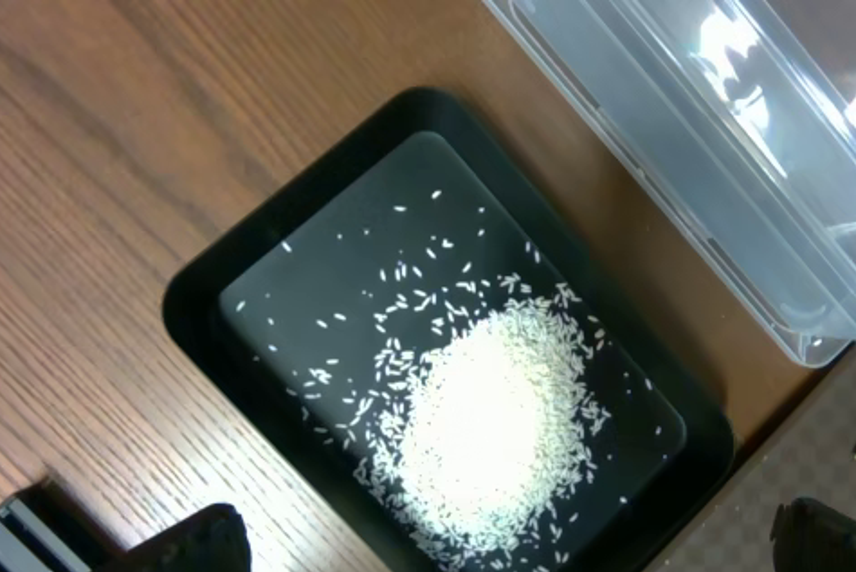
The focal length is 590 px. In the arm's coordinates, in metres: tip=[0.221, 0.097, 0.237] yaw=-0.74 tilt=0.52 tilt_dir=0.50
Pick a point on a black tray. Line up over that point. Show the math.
Black tray: at (289, 273)
Going straight down, the gripper lands at: (428, 397)
Gap right in the image ≈ -0.078 m
Gap up in the image ≈ 0.069 m
Image right, in the arm's axes = (cos(yaw), sin(yaw)) = (cos(-0.74), sin(-0.74)) = (0.738, -0.674)
Image up, in the arm's axes = (-sin(yaw), cos(yaw)) = (0.674, 0.738)
Move = gap right × image right + gap up × image up = -0.078 × (0.738, -0.674) + 0.069 × (0.674, 0.738) = (-0.011, 0.103) m
Goal = tip + move = (0.221, 0.097) + (-0.011, 0.103) = (0.210, 0.200) m
Length of the move = √((-0.011)² + 0.103²) = 0.104 m
Lined up to begin with (within 0.02 m)? 0.104 ≥ 0.02, so no
